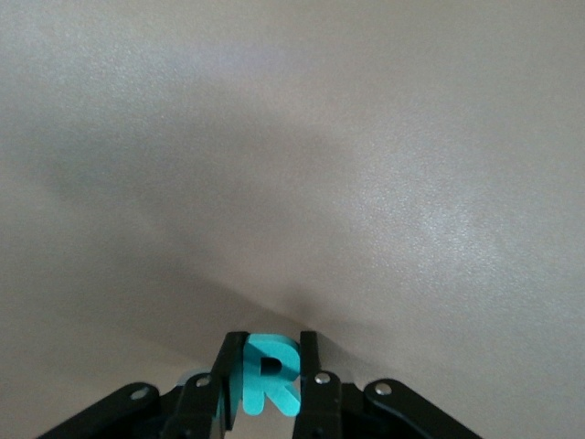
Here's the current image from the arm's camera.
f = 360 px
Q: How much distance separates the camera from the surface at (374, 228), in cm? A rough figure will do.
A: Approximately 15 cm.
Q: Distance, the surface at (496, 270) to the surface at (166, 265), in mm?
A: Approximately 143 mm.
